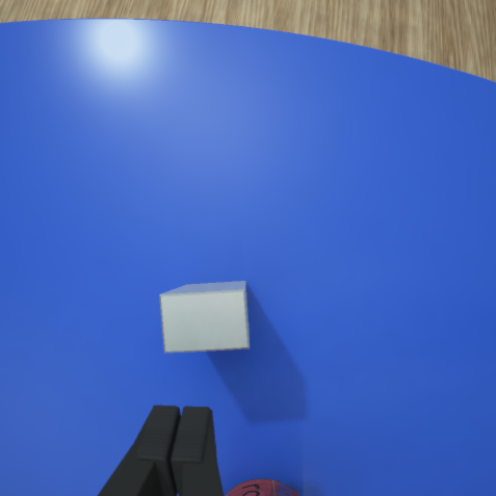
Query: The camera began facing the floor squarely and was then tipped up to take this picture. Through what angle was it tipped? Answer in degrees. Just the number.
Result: 2
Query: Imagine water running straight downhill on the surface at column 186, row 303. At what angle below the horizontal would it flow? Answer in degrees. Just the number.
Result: 0
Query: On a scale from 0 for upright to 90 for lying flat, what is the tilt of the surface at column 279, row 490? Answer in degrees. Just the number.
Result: 0
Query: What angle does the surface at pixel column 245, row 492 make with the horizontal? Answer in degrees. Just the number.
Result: 90
